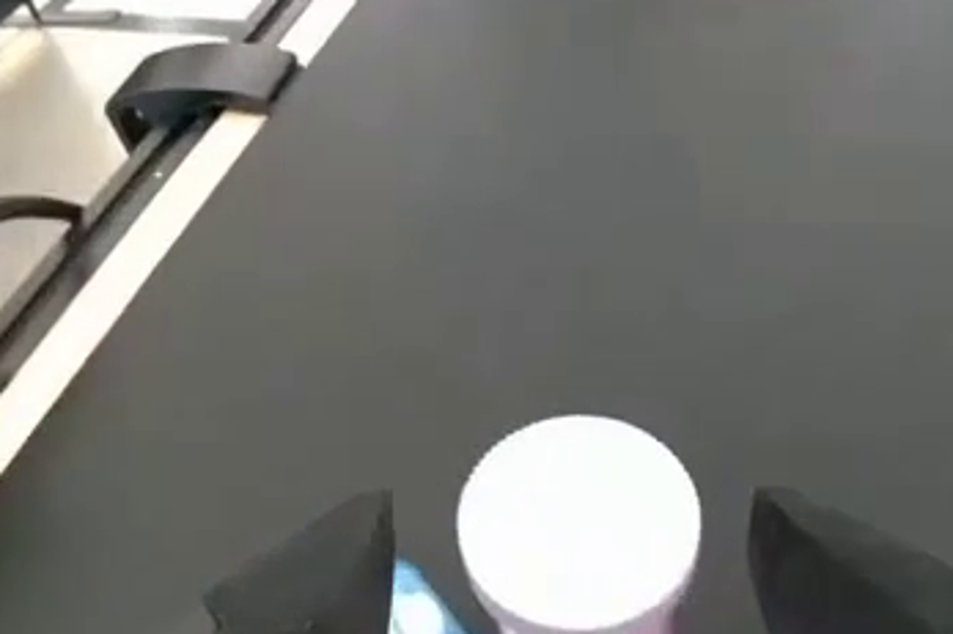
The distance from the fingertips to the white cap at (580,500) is 1.1 cm.
